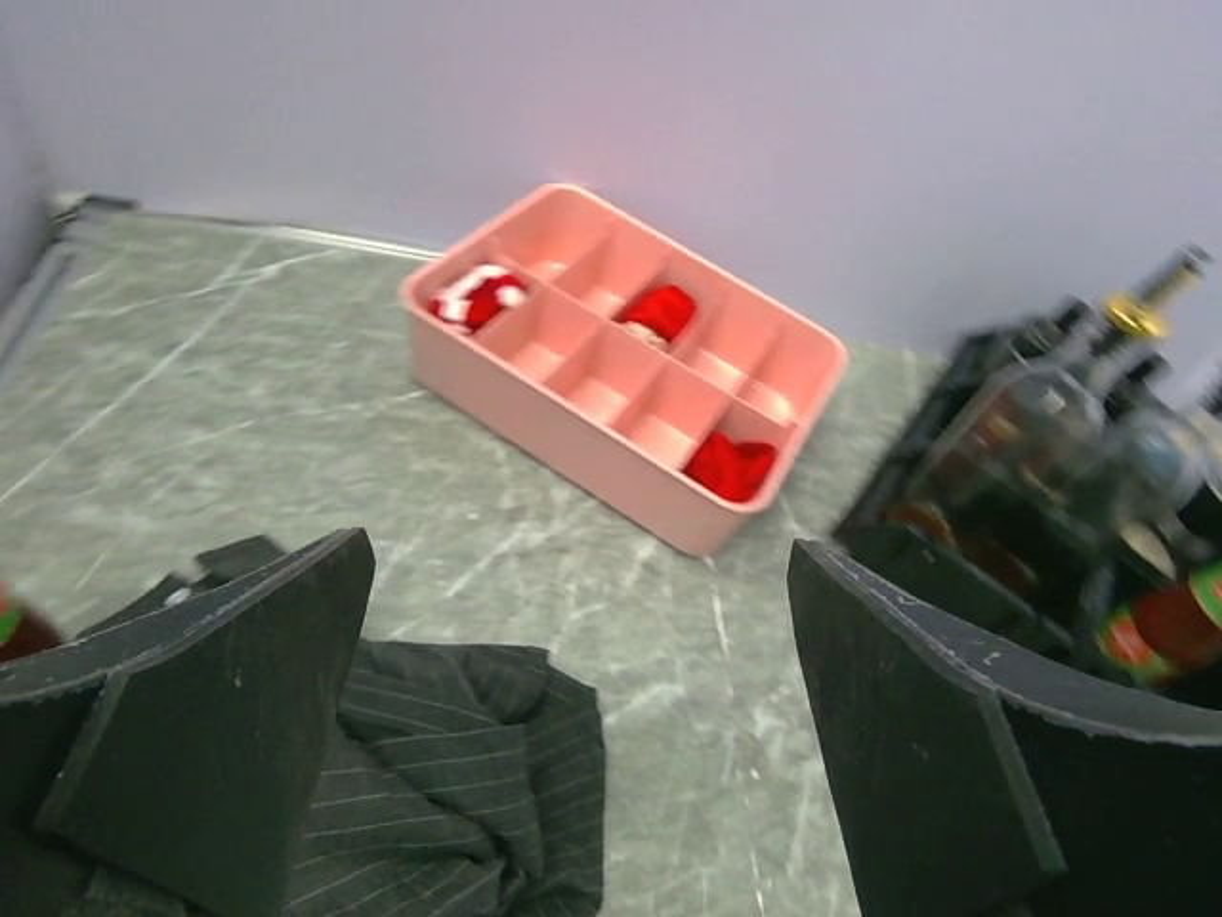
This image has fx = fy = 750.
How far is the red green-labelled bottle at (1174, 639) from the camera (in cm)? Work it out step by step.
Physical span ≈ 5.7 cm
Edges: (1154, 592), (1189, 673)
Apparent span = √((1189 - 1154)² + (673 - 592)²) = 88 px
Distance from the camera = focal length × physical span / apparent span = 750 × 5.7 / 88 = 48.6 cm
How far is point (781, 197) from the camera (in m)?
0.681
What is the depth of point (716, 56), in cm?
58.8
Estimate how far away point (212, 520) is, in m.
0.487
